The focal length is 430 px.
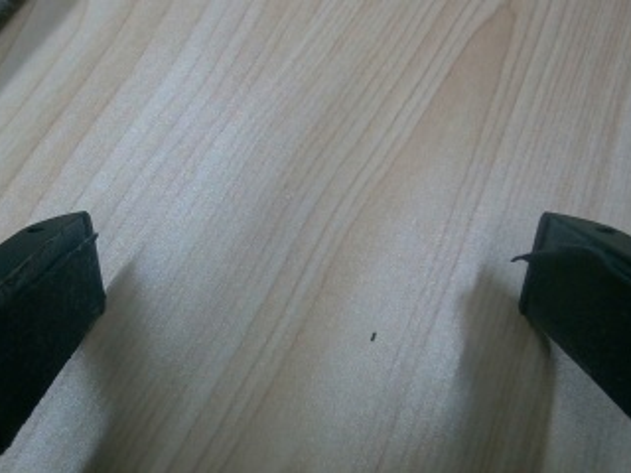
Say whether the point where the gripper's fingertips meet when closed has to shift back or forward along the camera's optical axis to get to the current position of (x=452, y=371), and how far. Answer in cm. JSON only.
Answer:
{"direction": "back", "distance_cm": 1.9}

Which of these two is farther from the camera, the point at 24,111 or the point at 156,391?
the point at 24,111

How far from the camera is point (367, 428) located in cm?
8.7

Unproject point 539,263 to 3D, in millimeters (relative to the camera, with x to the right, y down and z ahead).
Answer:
(42, 5, 84)

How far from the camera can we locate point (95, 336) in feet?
0.29

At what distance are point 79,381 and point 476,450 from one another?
8.2 cm

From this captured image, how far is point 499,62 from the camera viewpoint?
0.13 meters

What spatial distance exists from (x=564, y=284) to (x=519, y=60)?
3.13 inches

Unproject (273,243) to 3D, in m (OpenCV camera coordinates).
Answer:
(-0.010, 0.002, 0.100)

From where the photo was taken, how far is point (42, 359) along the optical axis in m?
0.06

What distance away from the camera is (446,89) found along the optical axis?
122 millimetres

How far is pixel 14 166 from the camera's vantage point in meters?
0.10

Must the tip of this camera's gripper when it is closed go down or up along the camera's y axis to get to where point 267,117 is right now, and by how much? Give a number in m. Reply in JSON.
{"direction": "up", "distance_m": 0.034}

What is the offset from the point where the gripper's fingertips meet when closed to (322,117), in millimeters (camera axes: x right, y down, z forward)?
(1, -34, 3)

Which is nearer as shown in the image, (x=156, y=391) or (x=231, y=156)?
(x=156, y=391)

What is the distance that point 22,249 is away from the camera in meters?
0.06

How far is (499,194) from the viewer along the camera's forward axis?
0.363 feet

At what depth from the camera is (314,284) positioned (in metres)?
0.10

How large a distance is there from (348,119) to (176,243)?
55 millimetres

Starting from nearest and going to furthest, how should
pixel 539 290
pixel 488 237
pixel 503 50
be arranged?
pixel 539 290, pixel 488 237, pixel 503 50

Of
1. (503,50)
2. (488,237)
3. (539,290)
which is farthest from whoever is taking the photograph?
(503,50)

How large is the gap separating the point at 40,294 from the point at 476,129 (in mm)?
108

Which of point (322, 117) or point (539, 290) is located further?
point (322, 117)

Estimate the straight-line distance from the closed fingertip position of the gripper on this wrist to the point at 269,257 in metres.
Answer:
0.02

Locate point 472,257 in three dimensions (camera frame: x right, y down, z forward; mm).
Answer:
(36, 5, 103)

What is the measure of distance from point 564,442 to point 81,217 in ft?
0.34

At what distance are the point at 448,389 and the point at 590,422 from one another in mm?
29
